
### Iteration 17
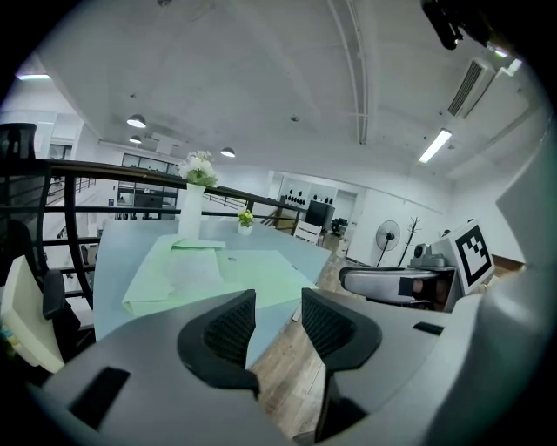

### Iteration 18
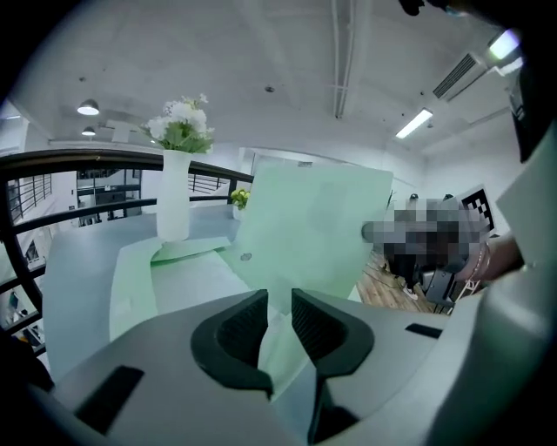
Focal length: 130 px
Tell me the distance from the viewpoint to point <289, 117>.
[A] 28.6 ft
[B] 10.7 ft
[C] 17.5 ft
B
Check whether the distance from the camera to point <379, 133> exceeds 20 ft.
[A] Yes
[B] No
B
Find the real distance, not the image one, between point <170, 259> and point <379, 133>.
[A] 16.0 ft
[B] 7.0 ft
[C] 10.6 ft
A
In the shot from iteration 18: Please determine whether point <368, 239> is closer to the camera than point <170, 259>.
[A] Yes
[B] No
A
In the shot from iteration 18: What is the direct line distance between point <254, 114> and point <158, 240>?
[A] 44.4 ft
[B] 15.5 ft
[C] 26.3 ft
B
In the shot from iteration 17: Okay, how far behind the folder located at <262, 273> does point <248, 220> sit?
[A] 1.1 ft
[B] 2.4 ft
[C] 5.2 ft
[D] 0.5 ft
A
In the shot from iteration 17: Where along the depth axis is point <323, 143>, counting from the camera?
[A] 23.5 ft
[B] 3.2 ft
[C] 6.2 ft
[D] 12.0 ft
D
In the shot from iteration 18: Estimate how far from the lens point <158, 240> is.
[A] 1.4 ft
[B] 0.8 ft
B
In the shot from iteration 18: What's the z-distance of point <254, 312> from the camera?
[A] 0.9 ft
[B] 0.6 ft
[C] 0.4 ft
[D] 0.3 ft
D
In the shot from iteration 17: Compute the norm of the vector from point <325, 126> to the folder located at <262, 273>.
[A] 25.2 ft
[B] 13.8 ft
B
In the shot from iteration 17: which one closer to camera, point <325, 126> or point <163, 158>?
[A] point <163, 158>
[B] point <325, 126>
B
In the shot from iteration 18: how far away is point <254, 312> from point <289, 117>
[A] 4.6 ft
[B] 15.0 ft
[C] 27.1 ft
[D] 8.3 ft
B
